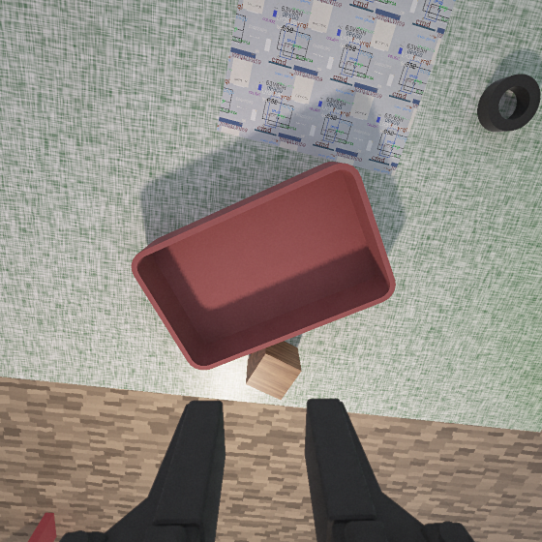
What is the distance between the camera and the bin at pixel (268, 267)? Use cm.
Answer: 41.8 centimeters.
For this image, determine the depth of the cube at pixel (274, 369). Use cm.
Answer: 41.2 centimeters.
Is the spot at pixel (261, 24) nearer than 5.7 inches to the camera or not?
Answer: No.
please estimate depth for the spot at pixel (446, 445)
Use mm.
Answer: 1355 millimeters.
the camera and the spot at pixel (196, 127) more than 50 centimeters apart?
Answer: No.
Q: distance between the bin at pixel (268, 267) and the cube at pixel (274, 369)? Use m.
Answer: 0.127 meters.
